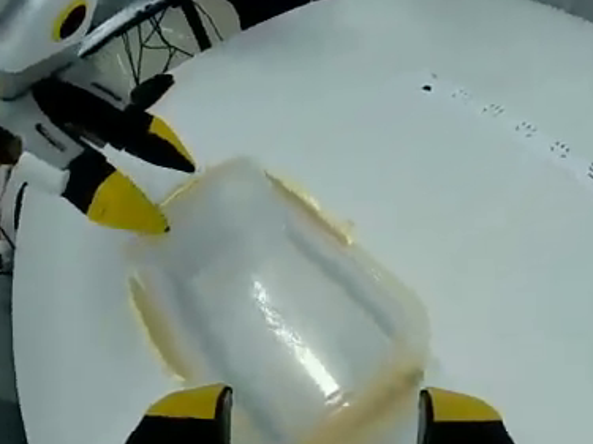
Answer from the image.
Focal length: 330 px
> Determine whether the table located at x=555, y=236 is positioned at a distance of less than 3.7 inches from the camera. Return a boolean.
False
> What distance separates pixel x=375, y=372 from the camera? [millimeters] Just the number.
186
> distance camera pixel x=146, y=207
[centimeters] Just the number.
17.5
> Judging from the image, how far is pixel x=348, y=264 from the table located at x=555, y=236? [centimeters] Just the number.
16.6
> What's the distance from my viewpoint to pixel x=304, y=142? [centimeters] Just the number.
33.7
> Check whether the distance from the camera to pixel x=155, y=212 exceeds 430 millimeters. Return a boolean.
False
